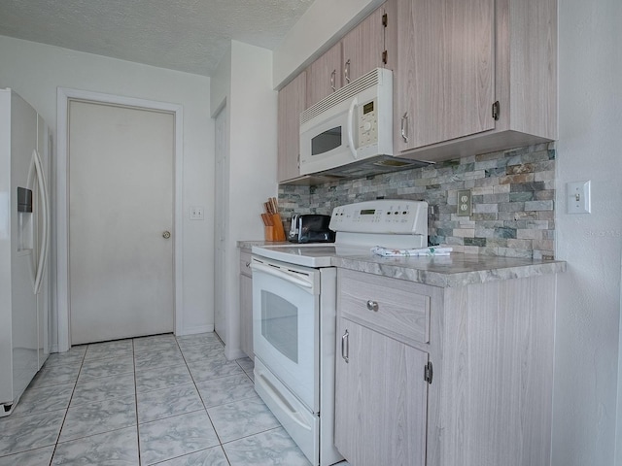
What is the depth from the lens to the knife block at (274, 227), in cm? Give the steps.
Opposite edges: (271, 213), (275, 242)
True size parallel to the image plane: about 21.4 cm
Apparent size = sqrt((275 - 271)^2 + (242 - 213)^2) = 29 px
Focal length: about 350 px
Depth = focal length * true size / apparent size = 350 * 21.4 / 29 = 258.3 cm
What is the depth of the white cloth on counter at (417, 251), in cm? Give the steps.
Opposite edges: (372, 252), (453, 250)
True size parallel to the image plane: about 31.4 cm
Apparent size = sqrt((453 - 372)^2 + (252 - 250)^2) = 81 px
Depth = focal length * true size / apparent size = 350 * 31.4 / 81 = 135.7 cm
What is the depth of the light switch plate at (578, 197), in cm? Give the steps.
Opposite edges: (579, 181), (578, 214)
True size parallel to the image plane: about 10.8 cm
Apparent size = sqrt((579 - 578)^2 + (214 - 181)^2) = 33 px
Depth = focal length * true size / apparent size = 350 * 10.8 / 33 = 114.5 cm
